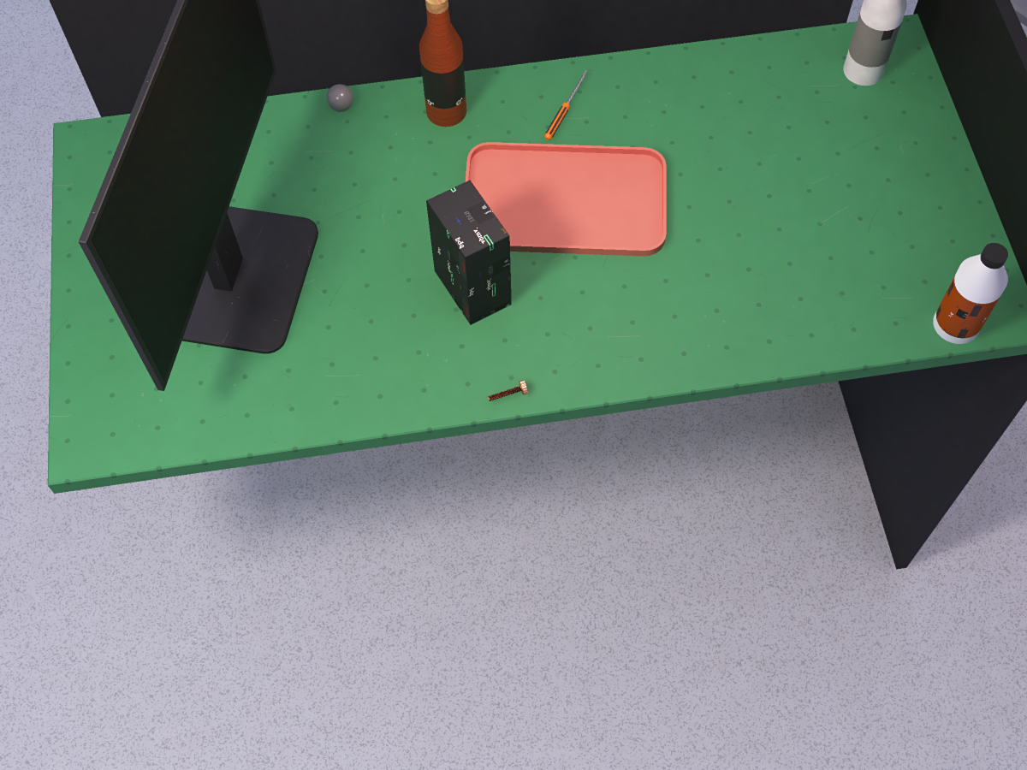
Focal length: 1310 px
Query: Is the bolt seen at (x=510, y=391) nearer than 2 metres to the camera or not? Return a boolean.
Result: true
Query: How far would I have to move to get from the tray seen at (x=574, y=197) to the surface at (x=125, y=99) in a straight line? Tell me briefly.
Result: Just about 0.90 metres.
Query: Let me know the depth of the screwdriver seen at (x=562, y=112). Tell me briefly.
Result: 1.92 metres from the camera.
